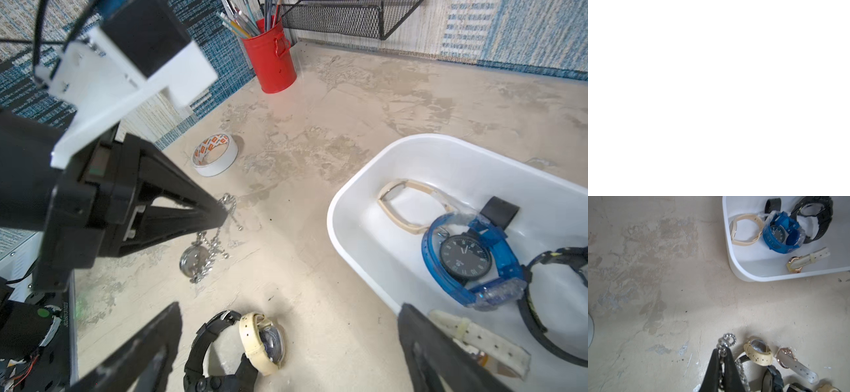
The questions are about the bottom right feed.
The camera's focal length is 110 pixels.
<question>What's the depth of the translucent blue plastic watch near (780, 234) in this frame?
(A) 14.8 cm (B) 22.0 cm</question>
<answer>(B)</answer>
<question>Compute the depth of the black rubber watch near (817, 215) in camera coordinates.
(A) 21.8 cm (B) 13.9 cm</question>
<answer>(A)</answer>
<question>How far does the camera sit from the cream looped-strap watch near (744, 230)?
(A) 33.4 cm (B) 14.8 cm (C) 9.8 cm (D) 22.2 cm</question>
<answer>(D)</answer>
